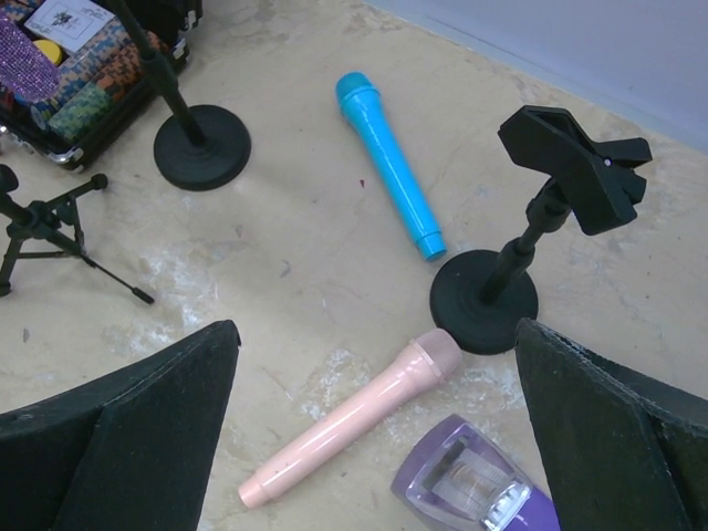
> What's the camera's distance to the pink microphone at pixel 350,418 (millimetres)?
427 millimeters.
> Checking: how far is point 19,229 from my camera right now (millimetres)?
438 millimeters.
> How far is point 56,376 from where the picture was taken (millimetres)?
487 millimeters.
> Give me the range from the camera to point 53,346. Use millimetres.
498 millimeters.
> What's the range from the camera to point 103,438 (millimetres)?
73 millimeters.
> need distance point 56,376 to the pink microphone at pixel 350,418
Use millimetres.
299 millimeters.
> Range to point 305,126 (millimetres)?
577 millimeters.
